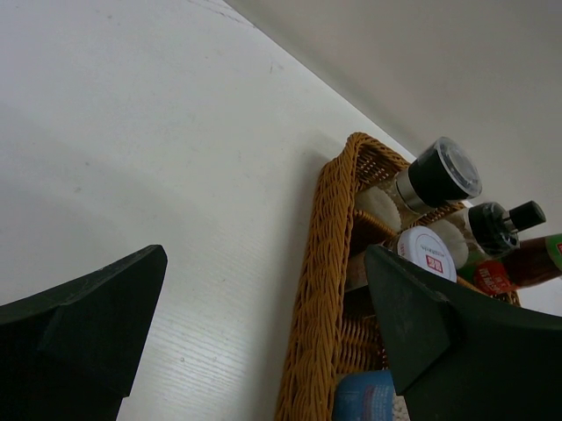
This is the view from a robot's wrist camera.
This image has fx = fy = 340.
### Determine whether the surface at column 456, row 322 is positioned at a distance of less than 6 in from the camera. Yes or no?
yes

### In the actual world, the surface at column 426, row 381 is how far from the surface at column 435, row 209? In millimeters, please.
approx. 267 mm

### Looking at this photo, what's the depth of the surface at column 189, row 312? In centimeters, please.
approx. 25.6 cm

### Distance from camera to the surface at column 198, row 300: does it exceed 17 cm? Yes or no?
yes

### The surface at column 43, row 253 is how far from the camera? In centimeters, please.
approx. 22.0 cm

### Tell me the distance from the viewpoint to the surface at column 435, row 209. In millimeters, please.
approx. 326 mm

